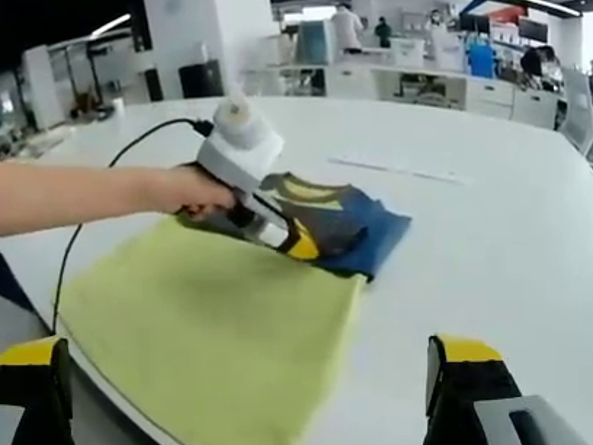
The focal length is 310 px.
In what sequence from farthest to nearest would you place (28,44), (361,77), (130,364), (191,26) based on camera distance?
(28,44), (191,26), (361,77), (130,364)

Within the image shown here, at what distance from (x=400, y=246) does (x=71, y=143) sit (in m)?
1.353

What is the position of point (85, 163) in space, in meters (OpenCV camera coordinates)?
(-0.667, -0.185, 0.801)

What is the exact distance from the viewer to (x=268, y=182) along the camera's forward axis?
0.566 meters

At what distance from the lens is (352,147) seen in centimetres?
69.9

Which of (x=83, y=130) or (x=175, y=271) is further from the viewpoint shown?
(x=83, y=130)

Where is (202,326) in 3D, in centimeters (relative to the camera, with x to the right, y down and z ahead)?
(-9.6, 11.2, 30.3)

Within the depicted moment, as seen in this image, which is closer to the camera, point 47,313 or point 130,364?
point 130,364

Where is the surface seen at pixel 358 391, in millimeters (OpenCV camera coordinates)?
(58, 146, 236)

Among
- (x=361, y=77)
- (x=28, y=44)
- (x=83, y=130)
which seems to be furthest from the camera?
(x=28, y=44)

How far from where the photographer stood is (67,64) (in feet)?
15.149

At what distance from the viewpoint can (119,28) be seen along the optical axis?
477.4 centimetres

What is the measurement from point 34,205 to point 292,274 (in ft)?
0.952

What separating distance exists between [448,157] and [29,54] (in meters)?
7.352

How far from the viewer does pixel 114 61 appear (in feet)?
16.630

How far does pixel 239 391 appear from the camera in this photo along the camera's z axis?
0.240m

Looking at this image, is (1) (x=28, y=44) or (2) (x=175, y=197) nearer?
(2) (x=175, y=197)

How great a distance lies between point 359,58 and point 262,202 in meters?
2.648

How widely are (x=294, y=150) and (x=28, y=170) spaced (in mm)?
573

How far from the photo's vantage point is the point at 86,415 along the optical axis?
0.205m

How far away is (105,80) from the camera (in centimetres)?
511.9

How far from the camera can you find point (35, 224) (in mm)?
207

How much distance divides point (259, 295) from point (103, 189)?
0.658 feet
